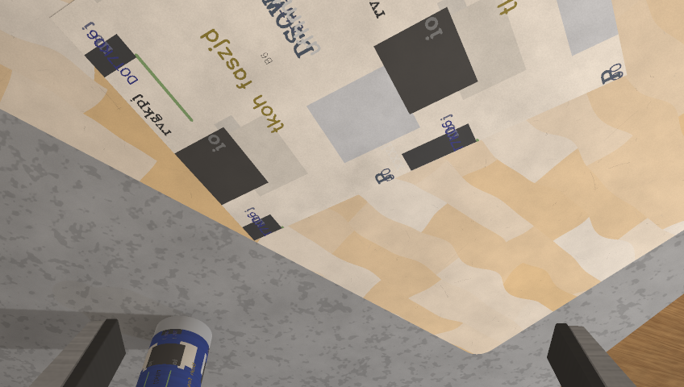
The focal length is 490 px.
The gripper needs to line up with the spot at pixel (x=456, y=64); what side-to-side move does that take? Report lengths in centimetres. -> right by 7.5 centimetres
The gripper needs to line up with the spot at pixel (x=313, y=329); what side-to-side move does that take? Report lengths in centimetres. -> left by 2.7 centimetres
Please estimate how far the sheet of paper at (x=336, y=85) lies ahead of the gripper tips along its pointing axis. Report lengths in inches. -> 9.8 inches
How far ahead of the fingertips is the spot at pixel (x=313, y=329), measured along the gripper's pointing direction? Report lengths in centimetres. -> 30.0 centimetres
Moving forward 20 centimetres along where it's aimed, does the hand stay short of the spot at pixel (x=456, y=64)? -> yes
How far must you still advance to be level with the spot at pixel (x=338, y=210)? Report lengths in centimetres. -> 26.9 centimetres
